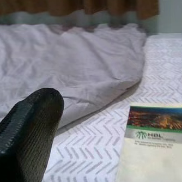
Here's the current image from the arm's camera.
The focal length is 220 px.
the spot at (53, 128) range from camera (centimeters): 9.6
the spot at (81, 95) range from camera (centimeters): 58.6
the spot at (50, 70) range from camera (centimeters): 81.2
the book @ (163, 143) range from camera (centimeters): 47.8
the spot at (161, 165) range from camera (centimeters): 43.3
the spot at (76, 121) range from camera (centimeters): 56.8
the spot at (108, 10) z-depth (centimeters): 104.6
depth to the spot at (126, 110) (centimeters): 59.5
